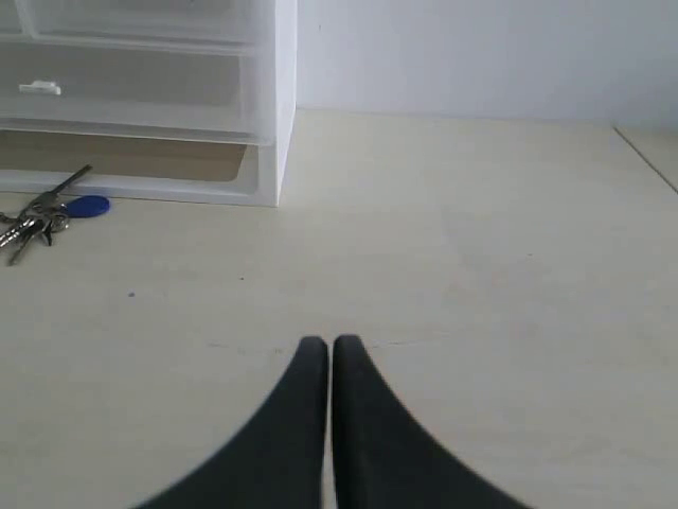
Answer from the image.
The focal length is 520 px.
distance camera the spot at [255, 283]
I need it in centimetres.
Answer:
39.0 centimetres
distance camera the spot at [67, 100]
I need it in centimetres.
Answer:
41.7 centimetres
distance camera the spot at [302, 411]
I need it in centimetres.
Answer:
8.3 centimetres
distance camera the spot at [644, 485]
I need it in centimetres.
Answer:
27.6 centimetres
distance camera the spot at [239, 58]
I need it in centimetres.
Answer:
40.2 centimetres
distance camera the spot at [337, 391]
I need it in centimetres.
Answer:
9.5 centimetres
